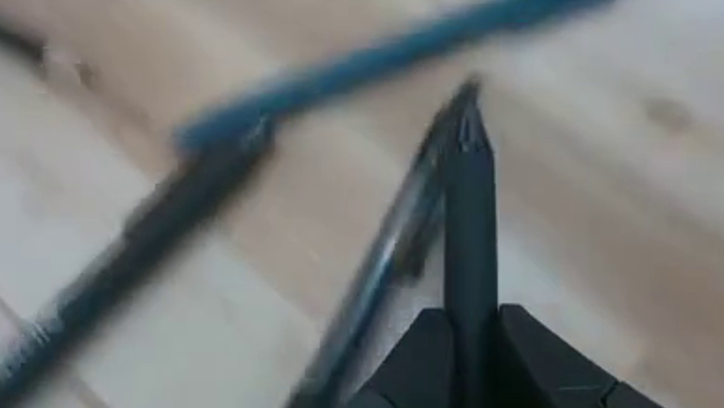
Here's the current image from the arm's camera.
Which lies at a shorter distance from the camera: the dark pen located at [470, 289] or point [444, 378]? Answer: Point [444, 378] is closer.
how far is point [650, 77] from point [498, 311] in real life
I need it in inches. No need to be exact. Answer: About 4 in, straight-line.
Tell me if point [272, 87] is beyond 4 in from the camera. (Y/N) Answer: Y
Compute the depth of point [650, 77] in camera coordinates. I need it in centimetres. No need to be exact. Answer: 16 cm, roughly.
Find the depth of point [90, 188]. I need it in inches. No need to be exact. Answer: Looks like 6 in.
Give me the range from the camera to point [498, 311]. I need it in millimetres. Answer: I'd estimate 103 mm.
